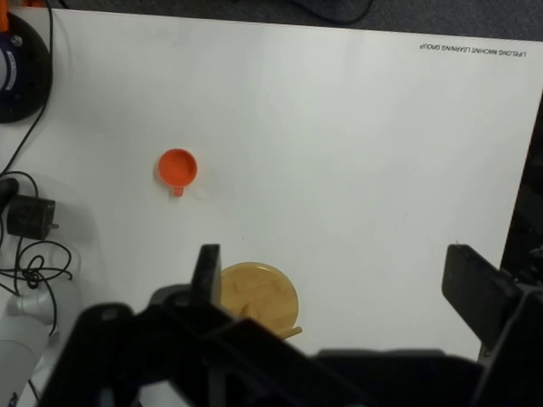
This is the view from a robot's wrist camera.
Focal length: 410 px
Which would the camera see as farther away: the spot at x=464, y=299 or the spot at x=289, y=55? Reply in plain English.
the spot at x=289, y=55
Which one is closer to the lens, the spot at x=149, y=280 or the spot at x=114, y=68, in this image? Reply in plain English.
The spot at x=114, y=68 is closer to the camera.
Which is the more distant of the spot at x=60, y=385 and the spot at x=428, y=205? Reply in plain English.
the spot at x=428, y=205
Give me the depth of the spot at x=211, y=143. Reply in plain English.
It's roughly 63.8 cm from the lens.
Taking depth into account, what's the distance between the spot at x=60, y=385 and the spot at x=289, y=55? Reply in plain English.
Estimated: 58.7 cm.
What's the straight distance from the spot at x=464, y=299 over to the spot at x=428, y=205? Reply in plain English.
Looks like 56.4 cm.
